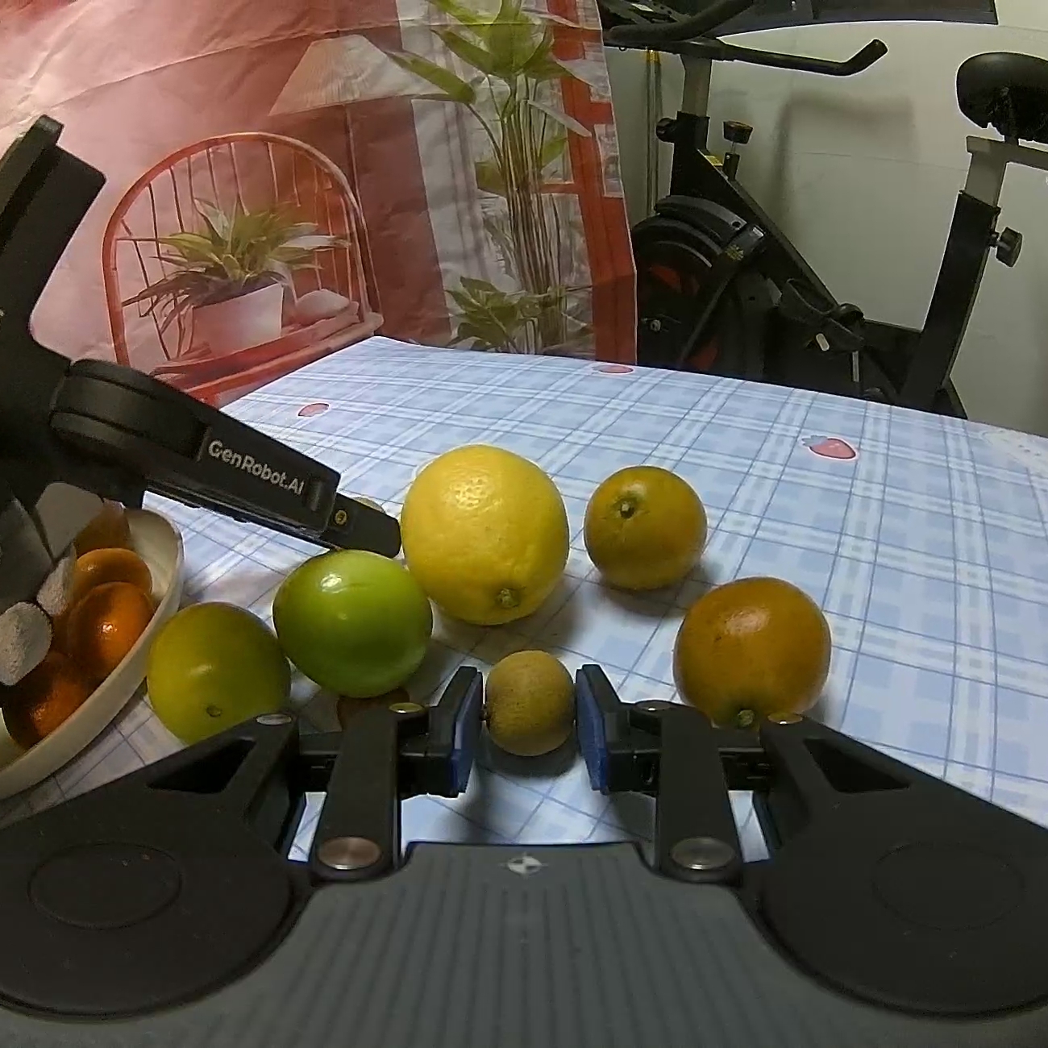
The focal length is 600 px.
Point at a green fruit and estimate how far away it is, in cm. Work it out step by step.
Position in the image: (351, 617)
Opposite edges: (300, 566), (410, 676)
Size in pixels = sqrt((410 - 300)**2 + (676 - 566)**2) = 156 px
Physical size ~ 4.6 cm
Depth = focal length * physical size / size in pixels = 600 * 4.6 / 156 = 17.7 cm
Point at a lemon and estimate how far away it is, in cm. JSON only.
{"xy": [481, 521], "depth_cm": 17.8}
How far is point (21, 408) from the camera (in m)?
0.105
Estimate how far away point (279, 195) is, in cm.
72.7
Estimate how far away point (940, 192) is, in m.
0.777
